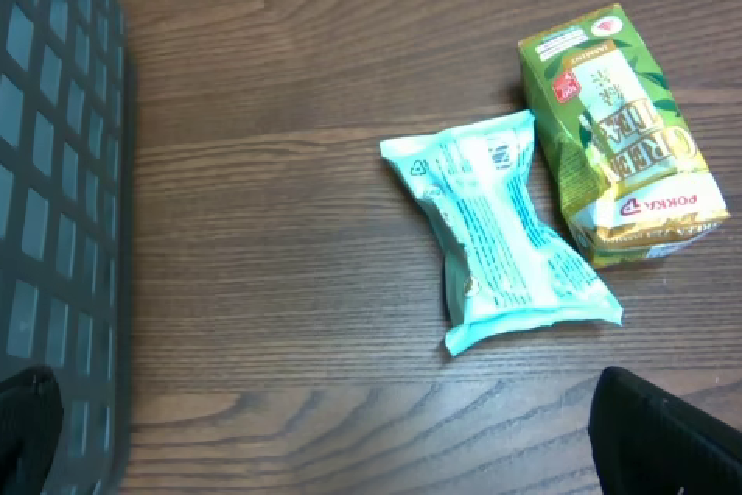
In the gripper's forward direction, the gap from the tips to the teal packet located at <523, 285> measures 128 mm.
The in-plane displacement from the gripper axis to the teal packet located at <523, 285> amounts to 98 mm to the right and 62 mm down.
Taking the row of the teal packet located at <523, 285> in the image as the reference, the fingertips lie below it.
